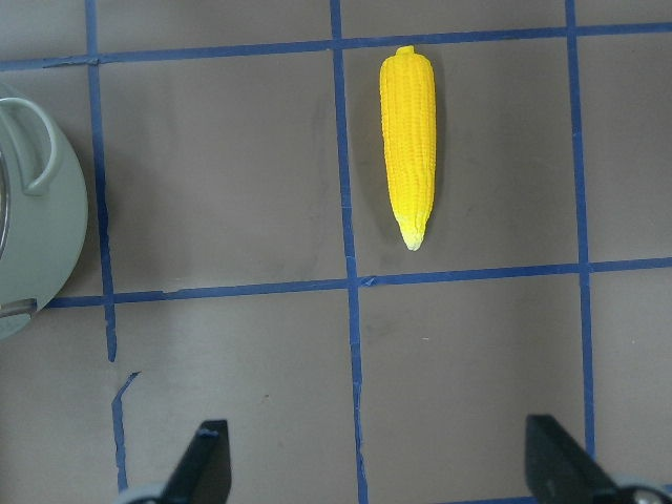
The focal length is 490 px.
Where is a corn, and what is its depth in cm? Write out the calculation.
Position in the image: (406, 76)
Opposite edges: (405, 46), (415, 250)
Size in pixels = sqrt((415 - 405)**2 + (250 - 46)**2) = 204 px
Actual size ~ 19.0 cm
Depth = focal length * actual size / size in pixels = 490 * 19.0 / 204 = 45.6 cm
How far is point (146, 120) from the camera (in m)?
0.482
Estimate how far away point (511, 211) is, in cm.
49.1
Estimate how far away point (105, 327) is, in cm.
48.8
